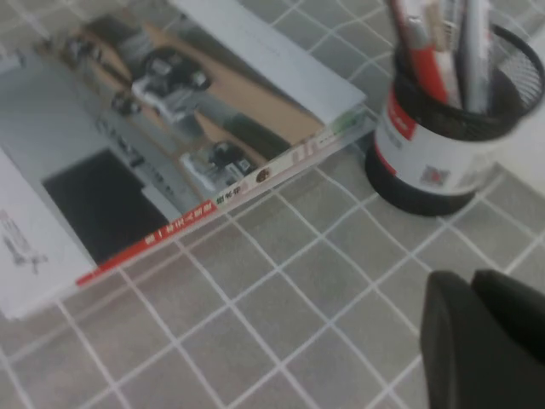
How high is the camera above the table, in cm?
approx. 28.9 centimetres

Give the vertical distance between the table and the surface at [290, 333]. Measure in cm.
approx. 0.0 centimetres

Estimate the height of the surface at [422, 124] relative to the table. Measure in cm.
approx. 7.5 centimetres

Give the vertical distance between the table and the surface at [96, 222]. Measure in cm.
approx. 1.8 centimetres

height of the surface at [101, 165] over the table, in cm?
approx. 1.8 centimetres

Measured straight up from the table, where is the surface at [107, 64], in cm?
approx. 1.6 centimetres

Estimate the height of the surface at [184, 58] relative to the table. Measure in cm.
approx. 1.7 centimetres

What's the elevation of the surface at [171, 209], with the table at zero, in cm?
approx. 1.8 centimetres

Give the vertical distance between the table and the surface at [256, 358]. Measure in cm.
approx. 0.0 centimetres

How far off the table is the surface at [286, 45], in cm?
approx. 1.9 centimetres

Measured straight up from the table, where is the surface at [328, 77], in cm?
approx. 2.0 centimetres

